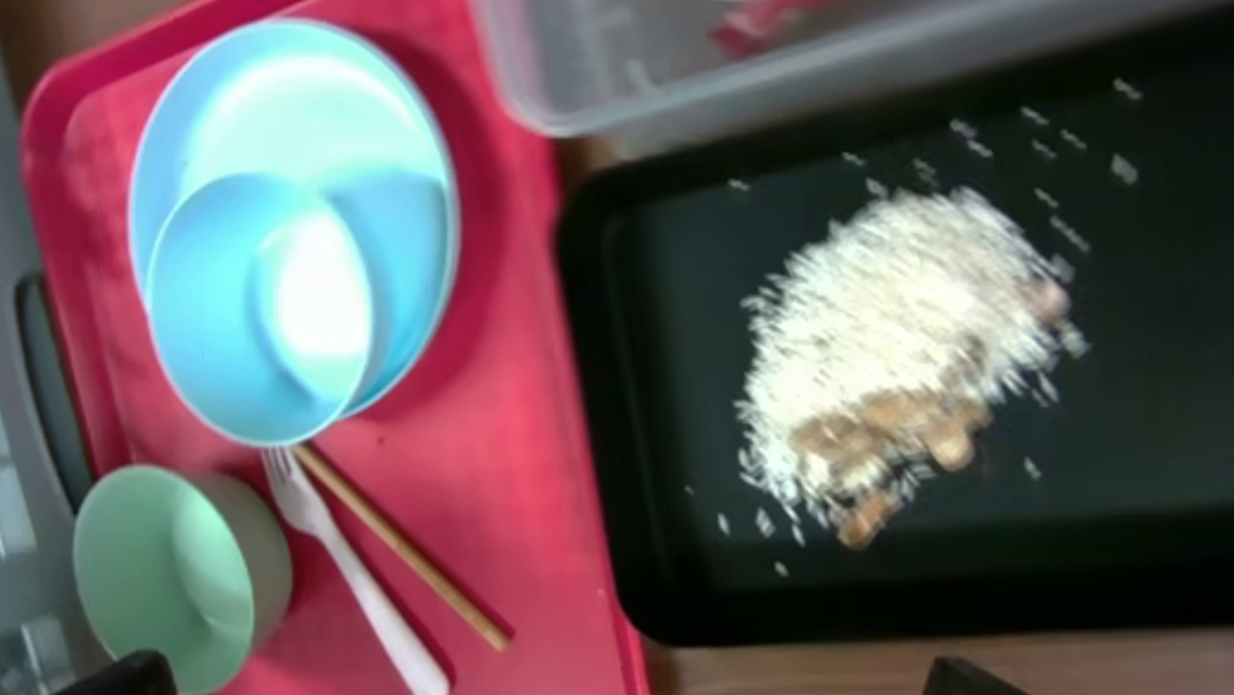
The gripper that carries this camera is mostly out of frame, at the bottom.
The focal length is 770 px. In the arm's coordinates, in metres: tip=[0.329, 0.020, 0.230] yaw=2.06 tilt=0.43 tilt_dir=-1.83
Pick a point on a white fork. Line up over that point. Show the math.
White fork: pixel (298, 496)
Where the gripper would land: (736, 419)
Error right in the image: about -0.216 m
Error up in the image: about -0.051 m
Image right, in the arm's axes = (cos(yaw), sin(yaw)) = (cos(2.06), sin(2.06)) = (-0.470, 0.883)
Image up, in the arm's axes = (-sin(yaw), cos(yaw)) = (-0.883, -0.470)
Move = error right * image right + error up * image up = -0.216 * (-0.470, 0.883) + (-0.051) * (-0.883, -0.470) = (0.147, -0.167) m
New position = tip + move = (0.329, 0.020) + (0.147, -0.167) = (0.476, -0.147) m
Length of the move = sqrt(0.147^2 + (-0.167)^2) = 0.222 m
Already lined up (within 0.02 m)? 0.222 >= 0.02, so no
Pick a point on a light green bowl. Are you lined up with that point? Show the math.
Light green bowl: pixel (181, 555)
Where the gripper would land: (736, 419)
Error right in the image: about -0.304 m
Error up in the image: about -0.096 m
Image right, in the arm's axes = (cos(yaw), sin(yaw)) = (cos(2.06), sin(2.06)) = (-0.470, 0.883)
Image up, in the arm's axes = (-sin(yaw), cos(yaw)) = (-0.883, -0.470)
Move = error right * image right + error up * image up = -0.304 * (-0.470, 0.883) + (-0.096) * (-0.883, -0.470) = (0.228, -0.223) m
New position = tip + move = (0.329, 0.020) + (0.228, -0.223) = (0.557, -0.203) m
Length of the move = sqrt(0.228^2 + (-0.223)^2) = 0.319 m
Lined up (within 0.02 m)? 0.319 >= 0.02, so no
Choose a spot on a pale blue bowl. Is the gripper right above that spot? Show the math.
Pale blue bowl: pixel (260, 289)
Where the gripper would land: (736, 419)
Error right in the image: about -0.235 m
Error up in the image: about 0.054 m
Image right, in the arm's axes = (cos(yaw), sin(yaw)) = (cos(2.06), sin(2.06)) = (-0.470, 0.883)
Image up, in the arm's axes = (-sin(yaw), cos(yaw)) = (-0.883, -0.470)
Move = error right * image right + error up * image up = -0.235 * (-0.470, 0.883) + 0.054 * (-0.883, -0.470) = (0.063, -0.233) m
New position = tip + move = (0.329, 0.020) + (0.063, -0.233) = (0.392, -0.213) m
Length of the move = sqrt(0.063^2 + (-0.233)^2) = 0.241 m
Lined up (within 0.02 m)? 0.241 >= 0.02, so no
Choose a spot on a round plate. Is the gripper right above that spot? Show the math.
Round plate: pixel (293, 103)
Where the gripper would land: (736, 419)
Error right in the image: about -0.207 m
Error up in the image: about 0.139 m
Image right, in the arm's axes = (cos(yaw), sin(yaw)) = (cos(2.06), sin(2.06)) = (-0.470, 0.883)
Image up, in the arm's axes = (-sin(yaw), cos(yaw)) = (-0.883, -0.470)
Move = error right * image right + error up * image up = -0.207 * (-0.470, 0.883) + 0.139 * (-0.883, -0.470) = (-0.025, -0.248) m
New position = tip + move = (0.329, 0.020) + (-0.025, -0.248) = (0.304, -0.228) m
Length of the move = sqrt((-0.025)^2 + (-0.248)^2) = 0.249 m
Lined up (within 0.02 m)? 0.249 >= 0.02, so no
